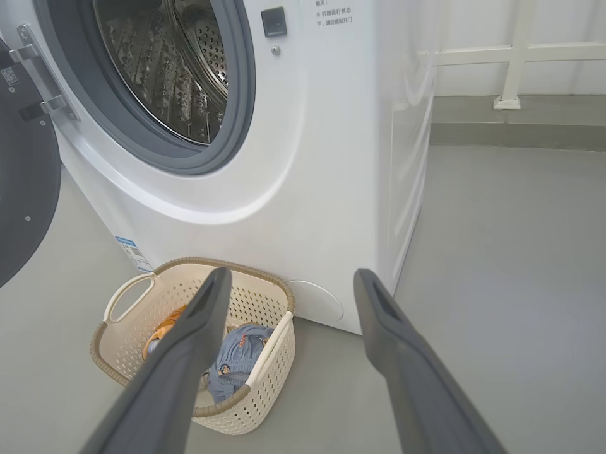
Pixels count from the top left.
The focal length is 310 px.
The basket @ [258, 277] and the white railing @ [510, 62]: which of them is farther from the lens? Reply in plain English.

The white railing lies farther out.

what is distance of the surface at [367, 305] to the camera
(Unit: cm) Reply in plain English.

Its depth is about 9.3 centimeters.

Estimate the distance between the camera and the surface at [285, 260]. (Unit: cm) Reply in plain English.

Its depth is about 47.0 centimeters.

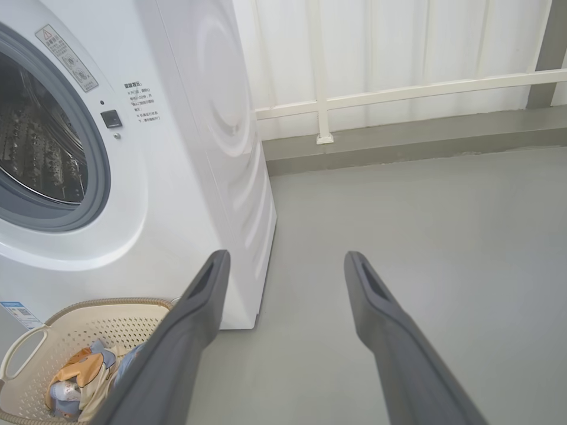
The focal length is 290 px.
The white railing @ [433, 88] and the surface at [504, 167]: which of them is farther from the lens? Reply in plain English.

The white railing @ [433, 88] lies farther out.

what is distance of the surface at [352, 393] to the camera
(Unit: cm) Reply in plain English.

Its depth is about 47.6 centimeters.

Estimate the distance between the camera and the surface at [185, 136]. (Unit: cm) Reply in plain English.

Its depth is about 38.6 centimeters.

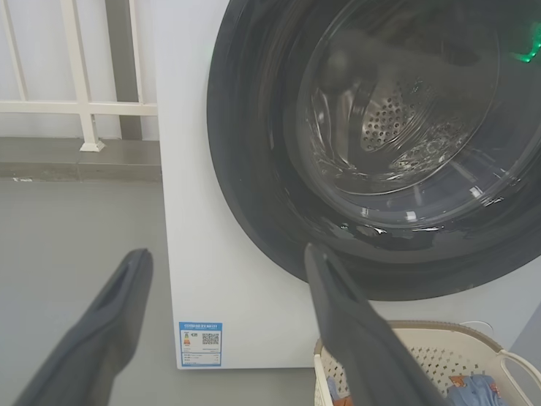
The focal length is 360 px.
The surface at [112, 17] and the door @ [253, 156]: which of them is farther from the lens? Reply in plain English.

The surface at [112, 17] lies farther out.

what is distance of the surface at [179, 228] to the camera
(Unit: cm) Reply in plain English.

Its depth is about 44.7 centimeters.

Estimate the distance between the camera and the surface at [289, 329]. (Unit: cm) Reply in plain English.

Its depth is about 56.1 centimeters.

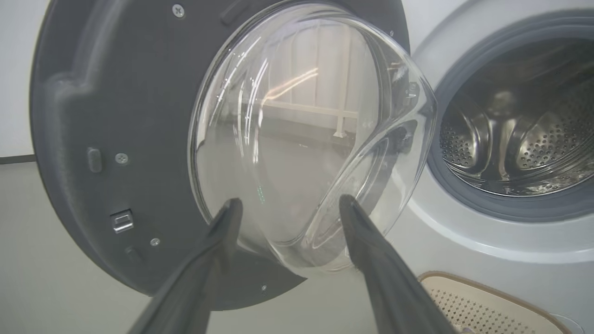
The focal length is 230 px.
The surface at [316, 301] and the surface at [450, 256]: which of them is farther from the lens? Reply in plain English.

The surface at [316, 301] lies farther out.

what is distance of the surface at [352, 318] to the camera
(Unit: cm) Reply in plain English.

Its depth is about 54.3 centimeters.

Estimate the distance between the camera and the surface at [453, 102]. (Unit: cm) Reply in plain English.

Its depth is about 40.0 centimeters.

